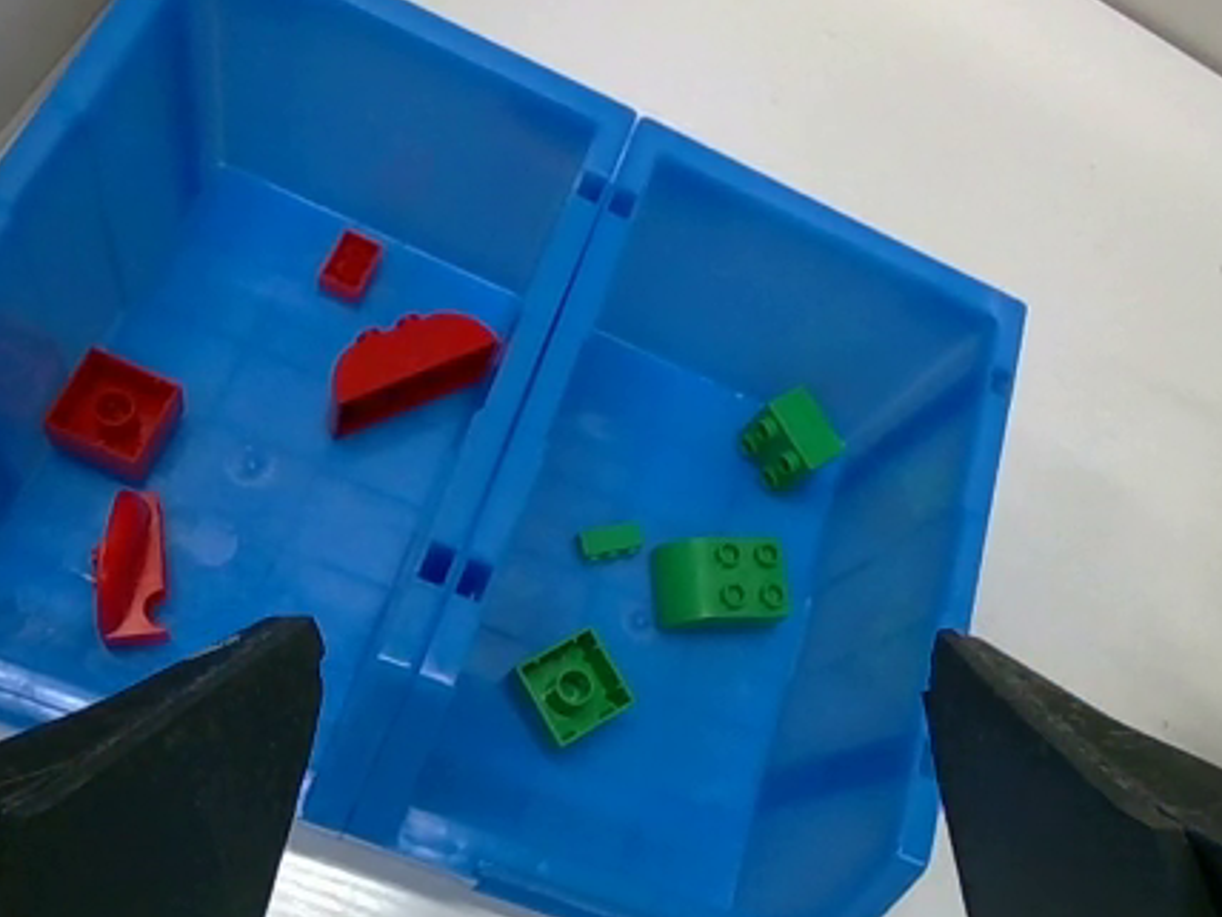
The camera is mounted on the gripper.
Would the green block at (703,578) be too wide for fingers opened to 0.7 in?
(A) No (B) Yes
B

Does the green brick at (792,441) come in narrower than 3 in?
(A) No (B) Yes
B

